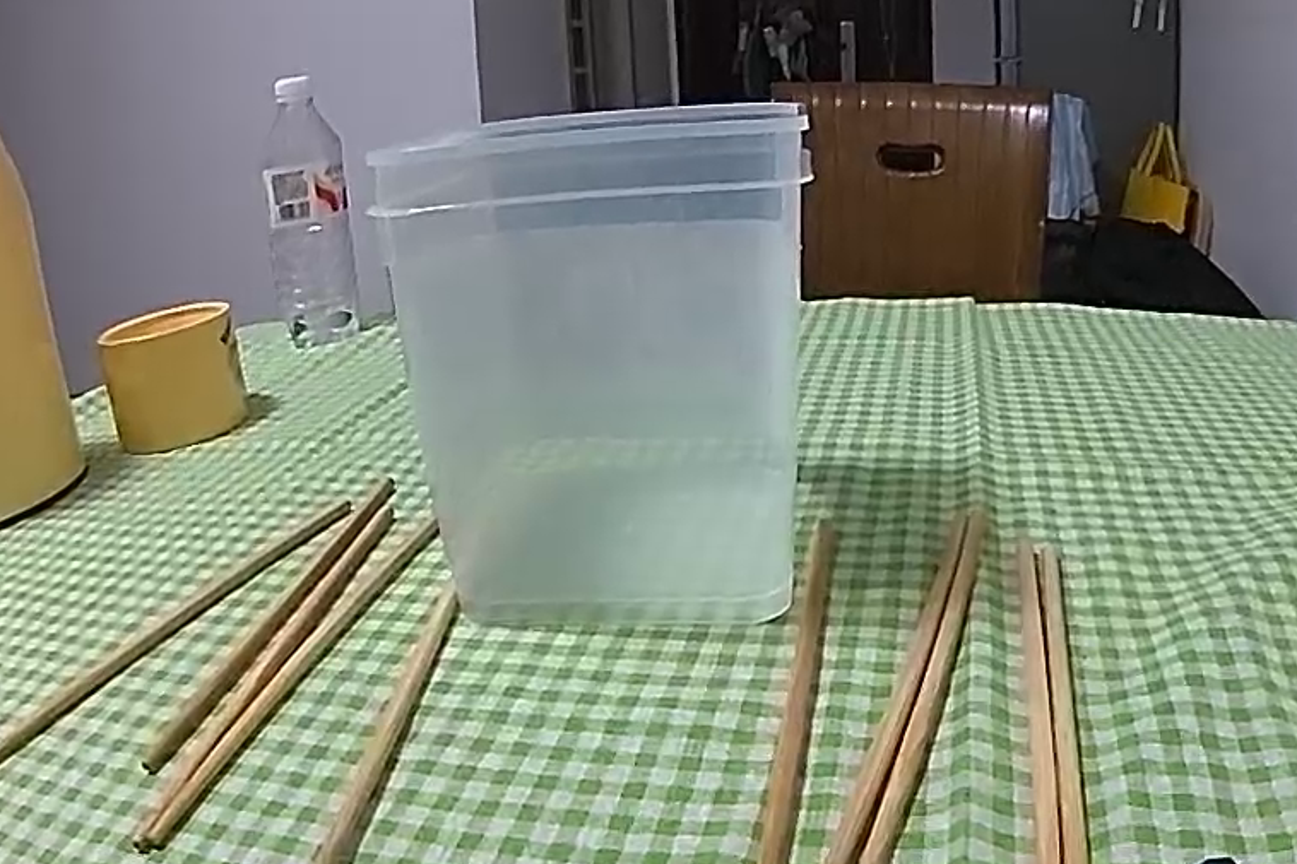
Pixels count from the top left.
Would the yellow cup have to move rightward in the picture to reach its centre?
yes
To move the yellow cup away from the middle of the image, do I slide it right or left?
left
